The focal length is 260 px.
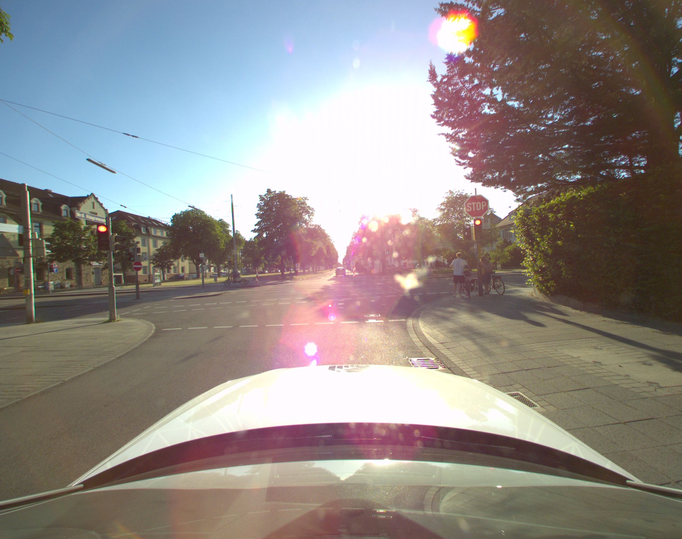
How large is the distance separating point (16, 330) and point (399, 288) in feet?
49.6

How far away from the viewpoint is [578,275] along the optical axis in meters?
6.31

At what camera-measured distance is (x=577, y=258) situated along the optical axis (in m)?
6.42

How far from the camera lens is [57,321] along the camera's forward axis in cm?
935

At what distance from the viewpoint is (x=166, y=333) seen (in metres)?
6.36

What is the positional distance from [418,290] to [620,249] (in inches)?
344

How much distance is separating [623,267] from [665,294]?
0.77 metres

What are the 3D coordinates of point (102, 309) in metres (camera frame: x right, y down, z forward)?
(-11.37, 1.92, 11.91)

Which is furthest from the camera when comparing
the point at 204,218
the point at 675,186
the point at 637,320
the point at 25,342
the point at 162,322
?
the point at 204,218

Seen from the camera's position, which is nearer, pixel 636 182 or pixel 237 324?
pixel 636 182

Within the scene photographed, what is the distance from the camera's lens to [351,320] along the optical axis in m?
7.30

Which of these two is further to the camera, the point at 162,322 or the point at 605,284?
the point at 162,322

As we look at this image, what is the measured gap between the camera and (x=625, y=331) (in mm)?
4534

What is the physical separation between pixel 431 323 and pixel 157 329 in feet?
24.1

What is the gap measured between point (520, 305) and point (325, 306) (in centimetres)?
645

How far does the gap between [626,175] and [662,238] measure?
1360 mm

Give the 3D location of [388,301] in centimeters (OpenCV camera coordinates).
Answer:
(178, 140, 1069)

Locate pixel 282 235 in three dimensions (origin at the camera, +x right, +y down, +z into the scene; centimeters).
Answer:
(-969, -489, 3895)

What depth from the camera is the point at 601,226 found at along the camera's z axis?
553 centimetres

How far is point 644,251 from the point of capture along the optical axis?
4.87m

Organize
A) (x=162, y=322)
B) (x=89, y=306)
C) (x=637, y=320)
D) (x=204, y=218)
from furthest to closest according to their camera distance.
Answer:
(x=204, y=218) → (x=89, y=306) → (x=162, y=322) → (x=637, y=320)

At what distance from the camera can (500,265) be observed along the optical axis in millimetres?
35366

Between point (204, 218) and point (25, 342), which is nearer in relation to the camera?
point (25, 342)
